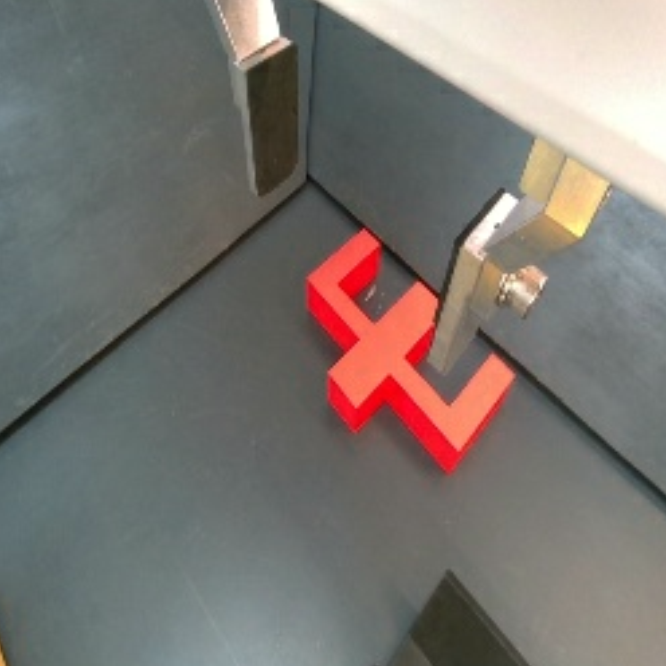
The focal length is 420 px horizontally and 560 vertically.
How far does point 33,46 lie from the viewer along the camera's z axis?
299 mm

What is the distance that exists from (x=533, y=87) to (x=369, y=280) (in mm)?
316

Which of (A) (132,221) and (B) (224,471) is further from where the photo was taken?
(A) (132,221)

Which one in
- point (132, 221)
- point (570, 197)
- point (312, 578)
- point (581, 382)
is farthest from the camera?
point (132, 221)

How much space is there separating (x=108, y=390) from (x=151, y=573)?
11.8 cm

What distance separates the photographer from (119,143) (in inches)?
13.15

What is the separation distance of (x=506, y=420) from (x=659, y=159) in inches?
11.29

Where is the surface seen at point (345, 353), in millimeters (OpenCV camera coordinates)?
(10, 12, 348)

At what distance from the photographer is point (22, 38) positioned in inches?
11.65

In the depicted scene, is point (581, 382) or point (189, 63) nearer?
point (581, 382)

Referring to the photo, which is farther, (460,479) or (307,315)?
(307,315)

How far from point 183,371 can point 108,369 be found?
0.06m

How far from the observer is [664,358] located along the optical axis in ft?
0.95

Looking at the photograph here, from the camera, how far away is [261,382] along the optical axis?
0.33 m

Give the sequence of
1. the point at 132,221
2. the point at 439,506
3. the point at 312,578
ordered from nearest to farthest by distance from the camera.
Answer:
the point at 312,578 → the point at 439,506 → the point at 132,221

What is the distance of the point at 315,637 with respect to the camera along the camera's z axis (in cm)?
25.5

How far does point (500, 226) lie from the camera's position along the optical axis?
0.371 ft

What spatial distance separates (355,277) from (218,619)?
0.22 m

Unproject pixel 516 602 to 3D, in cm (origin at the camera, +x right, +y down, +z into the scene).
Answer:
(11.6, 12.8, 26.5)

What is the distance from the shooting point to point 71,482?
295 millimetres

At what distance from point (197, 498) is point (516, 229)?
0.841 ft

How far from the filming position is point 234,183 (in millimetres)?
390

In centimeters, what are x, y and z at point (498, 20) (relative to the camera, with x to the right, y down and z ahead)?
(2.6, -3.7, 6.6)
